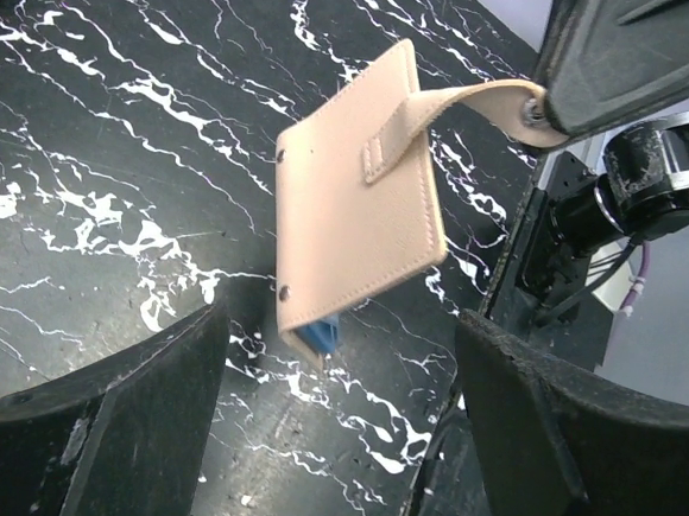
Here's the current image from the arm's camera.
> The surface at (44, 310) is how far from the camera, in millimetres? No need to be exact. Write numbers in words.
two hundred sixty-three millimetres
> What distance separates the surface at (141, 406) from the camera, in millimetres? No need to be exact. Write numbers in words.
eighty-eight millimetres
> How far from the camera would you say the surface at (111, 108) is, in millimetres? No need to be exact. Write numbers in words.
three hundred twenty-four millimetres
